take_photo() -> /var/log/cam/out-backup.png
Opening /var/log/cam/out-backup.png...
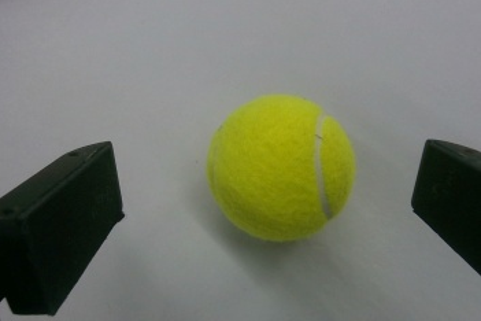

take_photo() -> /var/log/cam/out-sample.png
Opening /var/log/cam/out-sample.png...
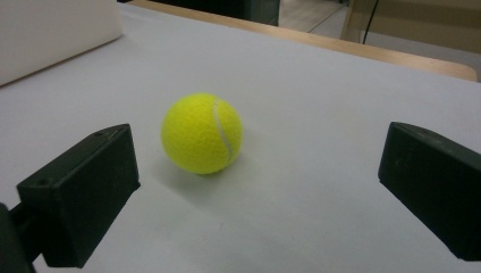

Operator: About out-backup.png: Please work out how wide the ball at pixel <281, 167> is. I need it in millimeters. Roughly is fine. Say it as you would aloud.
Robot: Sixty-one millimetres
